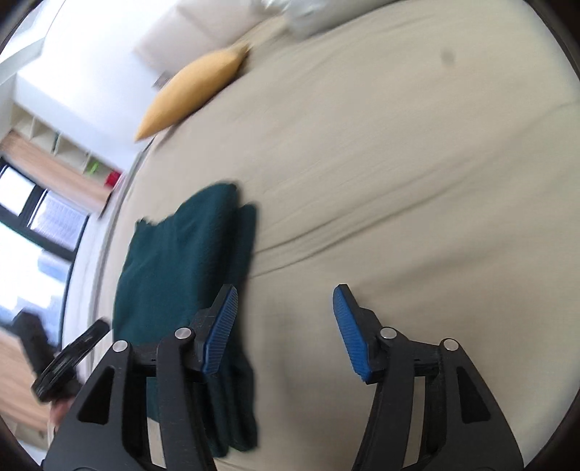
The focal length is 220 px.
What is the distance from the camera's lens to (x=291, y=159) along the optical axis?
0.720 feet

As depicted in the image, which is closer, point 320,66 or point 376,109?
point 376,109

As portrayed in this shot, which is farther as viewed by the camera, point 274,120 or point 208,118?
point 208,118

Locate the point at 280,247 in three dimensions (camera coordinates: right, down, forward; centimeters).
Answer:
(-0.3, 1.0, 18.1)

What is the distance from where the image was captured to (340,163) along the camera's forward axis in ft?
0.593

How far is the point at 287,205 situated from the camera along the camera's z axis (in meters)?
0.198

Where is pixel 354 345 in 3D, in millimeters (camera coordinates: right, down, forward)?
(27, 43, 76)

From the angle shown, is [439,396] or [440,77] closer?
[439,396]

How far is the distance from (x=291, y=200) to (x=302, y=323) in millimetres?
106

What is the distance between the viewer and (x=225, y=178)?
279 mm

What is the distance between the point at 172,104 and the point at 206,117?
154 mm

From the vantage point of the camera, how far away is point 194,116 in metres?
0.559

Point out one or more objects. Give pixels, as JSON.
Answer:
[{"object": "sweater", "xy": [181, 272]}]

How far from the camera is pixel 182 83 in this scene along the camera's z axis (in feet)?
1.580

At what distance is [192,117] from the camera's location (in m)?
0.563

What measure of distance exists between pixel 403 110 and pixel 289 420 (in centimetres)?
27.0

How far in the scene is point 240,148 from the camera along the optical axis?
289 millimetres

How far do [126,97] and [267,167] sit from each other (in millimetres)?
2497
